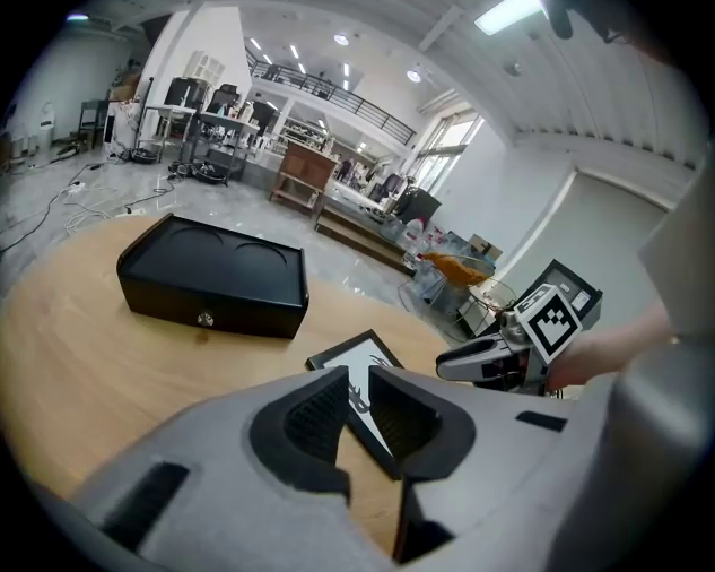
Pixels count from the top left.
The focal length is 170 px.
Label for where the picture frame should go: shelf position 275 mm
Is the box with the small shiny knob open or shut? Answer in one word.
Shut

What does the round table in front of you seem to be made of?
It seems to be made of light-coloured wood.

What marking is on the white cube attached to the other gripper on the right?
A black-and-white square fiducial marker

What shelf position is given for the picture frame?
275 mm

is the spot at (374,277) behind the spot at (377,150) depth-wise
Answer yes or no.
No

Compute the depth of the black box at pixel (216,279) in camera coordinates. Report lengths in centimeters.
17 centimeters

